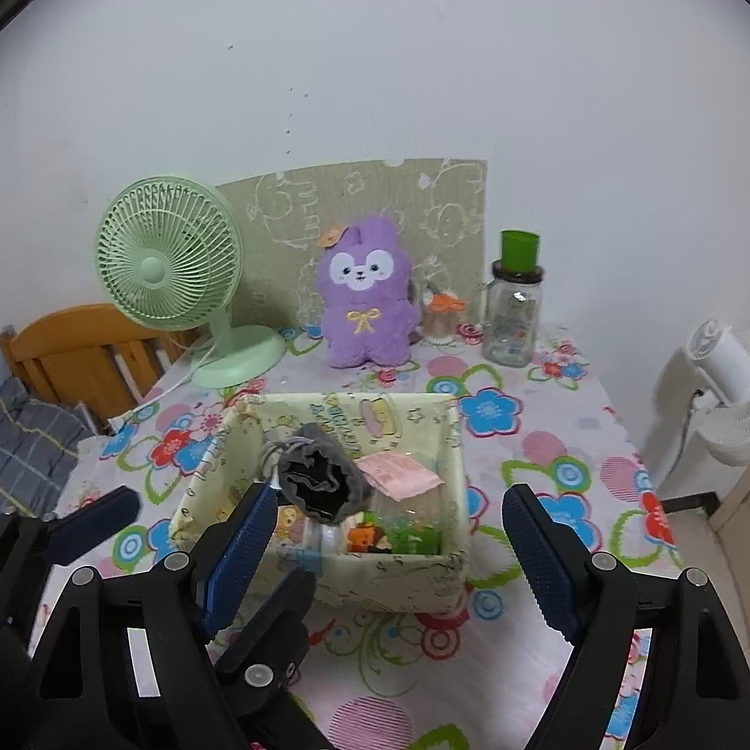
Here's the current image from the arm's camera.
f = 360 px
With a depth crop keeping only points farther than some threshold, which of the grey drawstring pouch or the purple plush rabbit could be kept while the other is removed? the purple plush rabbit
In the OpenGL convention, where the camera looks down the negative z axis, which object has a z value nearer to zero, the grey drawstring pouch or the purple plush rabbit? the grey drawstring pouch
